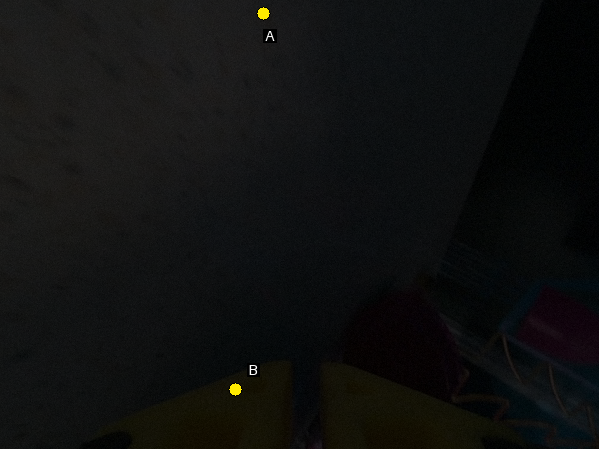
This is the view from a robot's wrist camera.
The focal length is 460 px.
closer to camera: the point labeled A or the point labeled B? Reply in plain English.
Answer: The point labeled B, by the look of it.
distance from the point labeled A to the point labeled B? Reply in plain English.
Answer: It's about 84 mm.
